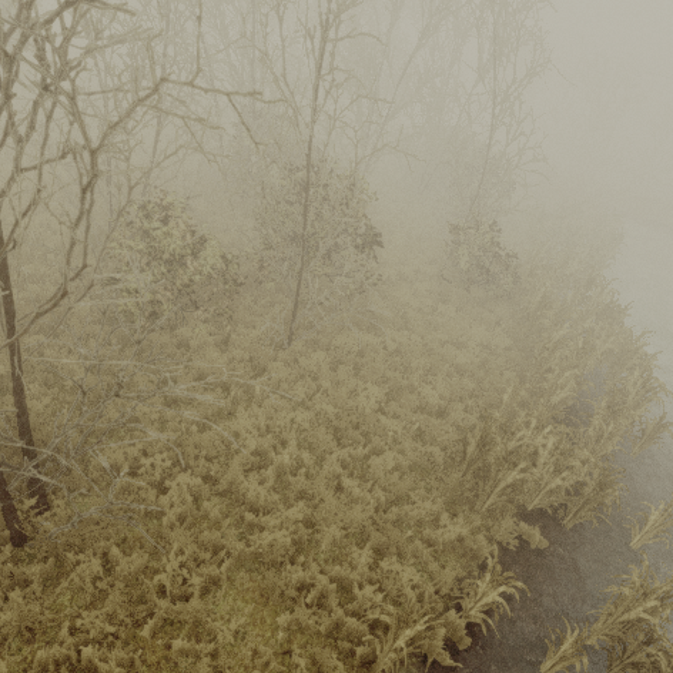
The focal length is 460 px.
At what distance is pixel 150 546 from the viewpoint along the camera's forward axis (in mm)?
6736

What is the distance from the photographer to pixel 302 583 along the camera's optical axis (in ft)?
22.2

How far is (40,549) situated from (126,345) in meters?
4.50

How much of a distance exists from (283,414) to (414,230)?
39.6ft

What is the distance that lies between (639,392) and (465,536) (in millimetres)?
5814

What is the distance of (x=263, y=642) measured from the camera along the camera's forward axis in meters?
6.18

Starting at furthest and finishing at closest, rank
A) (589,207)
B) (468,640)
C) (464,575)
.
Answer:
(589,207) → (464,575) → (468,640)

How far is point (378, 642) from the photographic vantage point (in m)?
5.81

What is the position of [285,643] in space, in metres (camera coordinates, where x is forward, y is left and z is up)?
(6.21, 0.60, -3.89)

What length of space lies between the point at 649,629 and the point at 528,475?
7.96 feet

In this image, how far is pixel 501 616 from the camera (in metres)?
7.03

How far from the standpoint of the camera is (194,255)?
968cm

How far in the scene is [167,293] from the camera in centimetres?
980

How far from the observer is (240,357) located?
1001cm

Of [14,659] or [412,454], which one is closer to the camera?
[14,659]

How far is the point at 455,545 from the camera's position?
25.3 feet

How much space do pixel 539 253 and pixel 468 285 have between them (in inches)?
200

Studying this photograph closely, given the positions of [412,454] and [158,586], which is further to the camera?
[412,454]

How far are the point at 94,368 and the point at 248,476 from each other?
3.67 metres

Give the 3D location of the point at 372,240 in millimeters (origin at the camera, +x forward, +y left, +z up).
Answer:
(11548, -974, 2500)

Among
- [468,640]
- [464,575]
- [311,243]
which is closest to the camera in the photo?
[468,640]

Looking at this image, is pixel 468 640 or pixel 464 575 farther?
pixel 464 575

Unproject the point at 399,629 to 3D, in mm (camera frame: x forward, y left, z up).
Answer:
(5601, -780, -3432)
